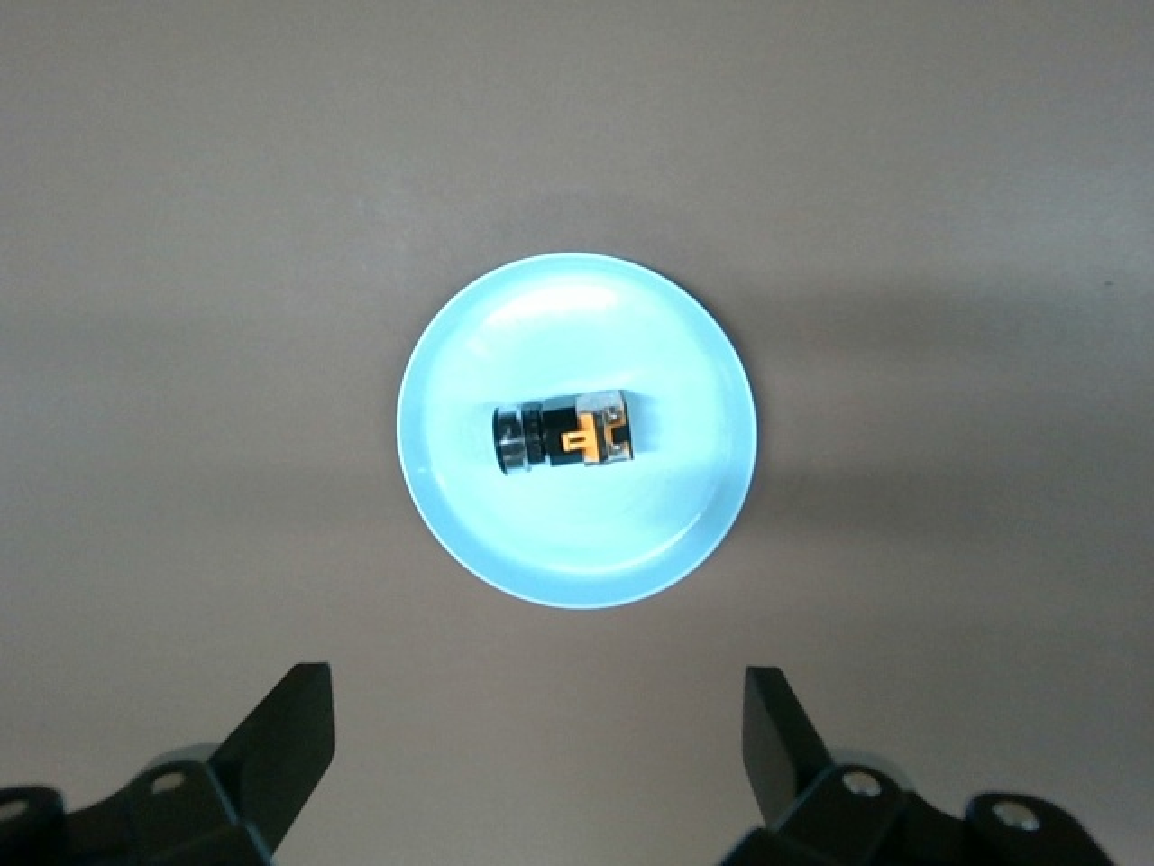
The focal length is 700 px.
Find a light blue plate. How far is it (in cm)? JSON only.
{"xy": [567, 323], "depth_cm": 35.5}
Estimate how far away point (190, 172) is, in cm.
37.1
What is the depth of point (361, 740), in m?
0.434
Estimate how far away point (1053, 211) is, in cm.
32.1
